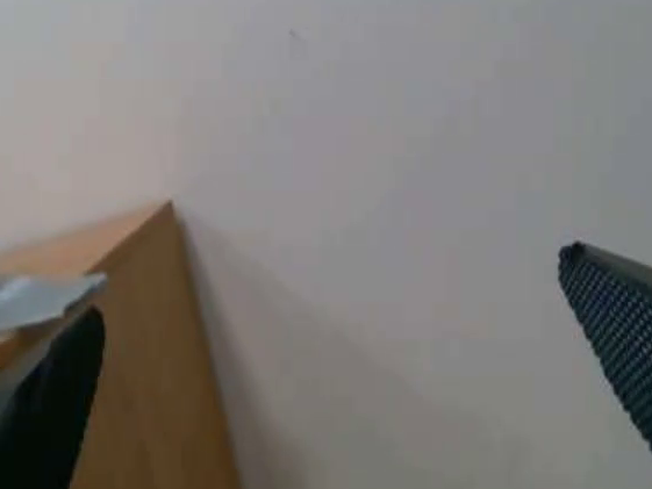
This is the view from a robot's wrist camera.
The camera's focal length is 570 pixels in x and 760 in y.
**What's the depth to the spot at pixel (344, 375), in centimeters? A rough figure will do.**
about 70 centimeters

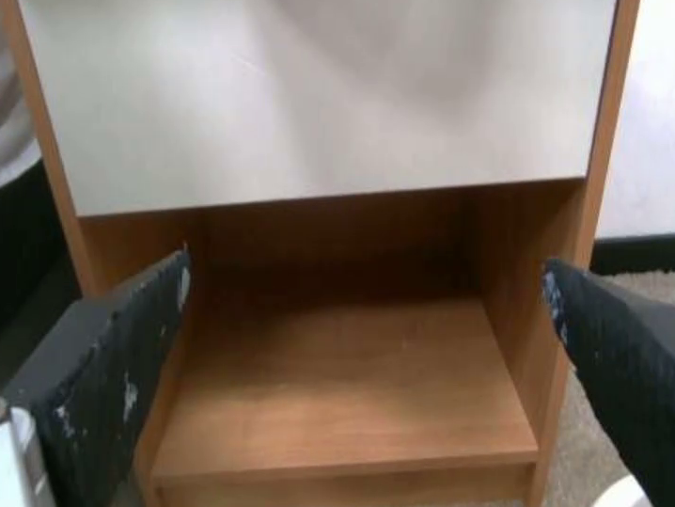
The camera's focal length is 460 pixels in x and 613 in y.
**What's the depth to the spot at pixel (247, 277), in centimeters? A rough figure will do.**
about 65 centimeters

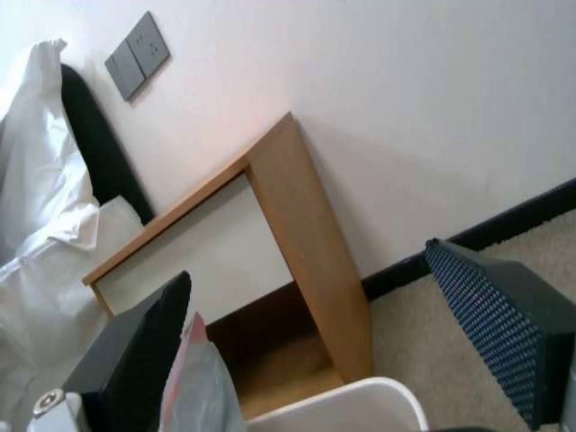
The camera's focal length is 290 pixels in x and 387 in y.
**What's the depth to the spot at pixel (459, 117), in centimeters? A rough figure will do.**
about 63 centimeters

